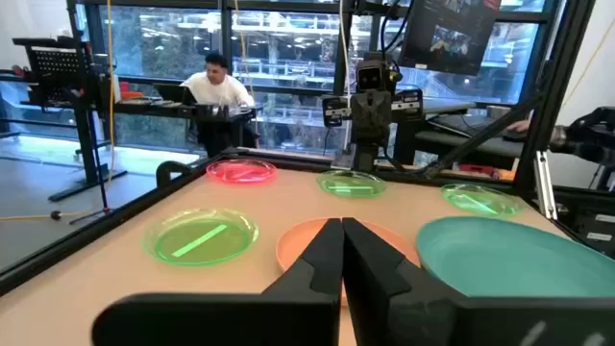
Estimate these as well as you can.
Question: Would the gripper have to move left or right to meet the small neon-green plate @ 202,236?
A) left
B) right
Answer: A

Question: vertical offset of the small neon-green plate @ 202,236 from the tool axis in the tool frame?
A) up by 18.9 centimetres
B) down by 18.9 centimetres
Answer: B

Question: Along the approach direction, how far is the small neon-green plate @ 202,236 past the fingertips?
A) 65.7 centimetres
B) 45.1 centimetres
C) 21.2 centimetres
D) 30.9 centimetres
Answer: D

